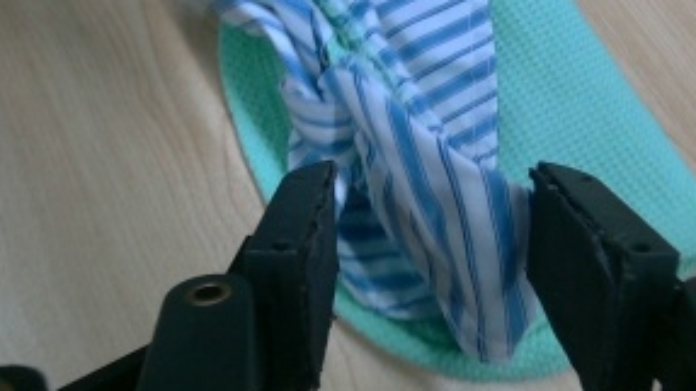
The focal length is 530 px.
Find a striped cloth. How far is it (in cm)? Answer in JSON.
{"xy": [369, 13], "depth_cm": 14.3}
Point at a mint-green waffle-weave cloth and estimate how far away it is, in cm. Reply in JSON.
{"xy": [578, 122], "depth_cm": 16.4}
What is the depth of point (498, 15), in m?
0.166
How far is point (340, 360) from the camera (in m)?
0.143
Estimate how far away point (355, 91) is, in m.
0.105
